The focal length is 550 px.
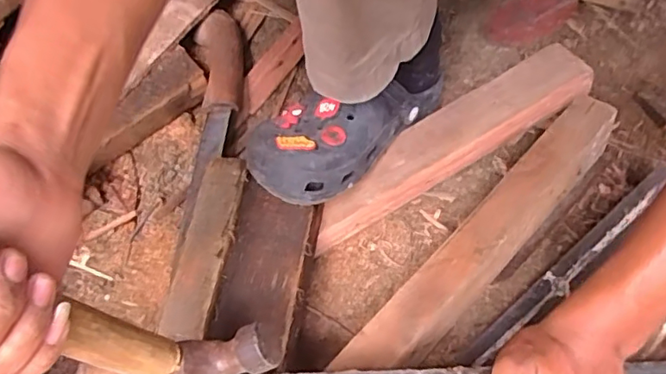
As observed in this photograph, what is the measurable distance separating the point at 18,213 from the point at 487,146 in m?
0.419

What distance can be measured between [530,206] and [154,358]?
328 mm

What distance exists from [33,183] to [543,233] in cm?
44.6

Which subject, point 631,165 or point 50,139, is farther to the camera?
point 631,165

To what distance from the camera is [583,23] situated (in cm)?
65.0

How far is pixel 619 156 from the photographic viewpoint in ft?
1.937

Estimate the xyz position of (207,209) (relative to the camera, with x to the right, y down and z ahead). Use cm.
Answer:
(-10.8, 2.0, 47.6)

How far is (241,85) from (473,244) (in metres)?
0.303

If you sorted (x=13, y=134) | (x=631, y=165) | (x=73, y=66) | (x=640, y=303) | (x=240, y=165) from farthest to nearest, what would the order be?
(x=631, y=165) > (x=240, y=165) > (x=640, y=303) > (x=73, y=66) > (x=13, y=134)

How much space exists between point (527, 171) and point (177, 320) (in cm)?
32.6

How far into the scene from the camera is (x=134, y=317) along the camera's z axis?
515 millimetres

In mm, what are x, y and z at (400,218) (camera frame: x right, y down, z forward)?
(67, 31, 547)

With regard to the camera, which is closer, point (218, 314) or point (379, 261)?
point (218, 314)

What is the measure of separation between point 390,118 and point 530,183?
0.452 ft

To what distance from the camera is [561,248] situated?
0.535 m

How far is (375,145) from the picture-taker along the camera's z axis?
1.655 feet

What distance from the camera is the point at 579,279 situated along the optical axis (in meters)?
0.485

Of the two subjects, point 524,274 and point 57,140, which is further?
point 524,274

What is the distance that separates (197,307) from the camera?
43.3 cm

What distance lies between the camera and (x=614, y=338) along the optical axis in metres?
0.344

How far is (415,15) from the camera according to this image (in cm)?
41.8

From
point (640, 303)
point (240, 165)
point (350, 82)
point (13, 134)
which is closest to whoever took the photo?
point (13, 134)

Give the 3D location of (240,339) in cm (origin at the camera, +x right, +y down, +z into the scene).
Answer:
(-5.7, 9.3, 33.6)
